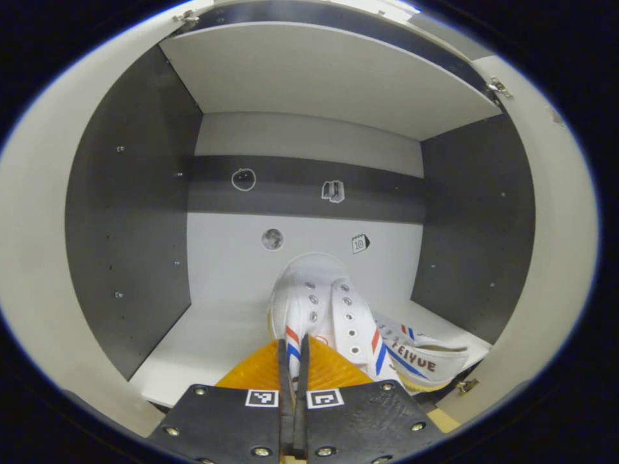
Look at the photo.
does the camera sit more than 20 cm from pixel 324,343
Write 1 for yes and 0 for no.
0
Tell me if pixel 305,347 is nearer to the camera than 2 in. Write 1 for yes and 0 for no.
0
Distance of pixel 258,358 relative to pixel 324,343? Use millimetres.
approx 43 mm
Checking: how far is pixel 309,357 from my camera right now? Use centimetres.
Roughly 9.8 cm.
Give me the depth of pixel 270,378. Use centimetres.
The camera is 7.6 cm from pixel 270,378.
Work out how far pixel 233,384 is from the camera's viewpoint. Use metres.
Pixel 233,384 sits about 0.067 m away.
